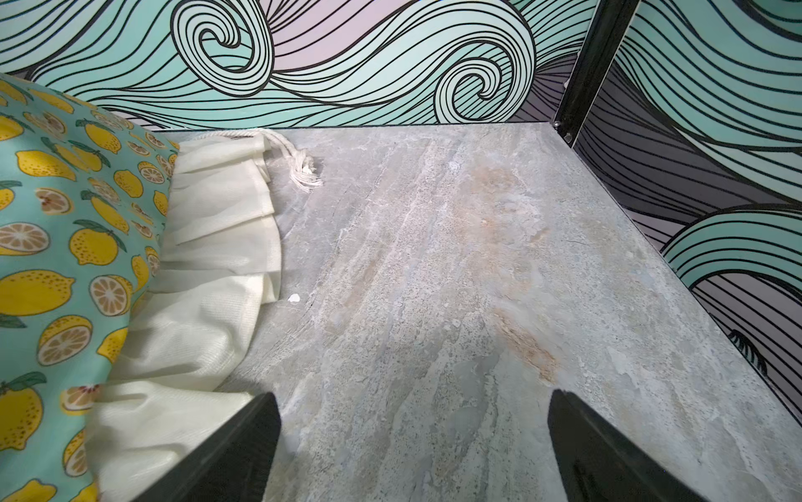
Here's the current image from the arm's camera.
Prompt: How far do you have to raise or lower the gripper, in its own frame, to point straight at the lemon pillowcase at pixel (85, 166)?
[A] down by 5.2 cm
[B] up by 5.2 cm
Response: [B] up by 5.2 cm

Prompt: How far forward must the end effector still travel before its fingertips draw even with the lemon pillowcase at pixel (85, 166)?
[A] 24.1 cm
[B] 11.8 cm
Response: [B] 11.8 cm

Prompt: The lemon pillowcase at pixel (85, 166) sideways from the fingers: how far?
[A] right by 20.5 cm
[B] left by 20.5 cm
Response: [B] left by 20.5 cm

